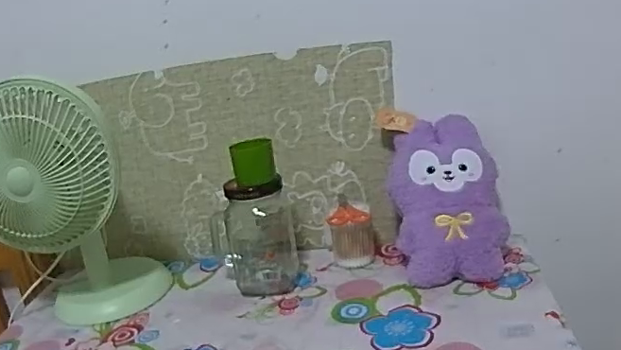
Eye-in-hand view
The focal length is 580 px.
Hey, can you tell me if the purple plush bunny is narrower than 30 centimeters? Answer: yes
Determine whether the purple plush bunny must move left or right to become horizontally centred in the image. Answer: left
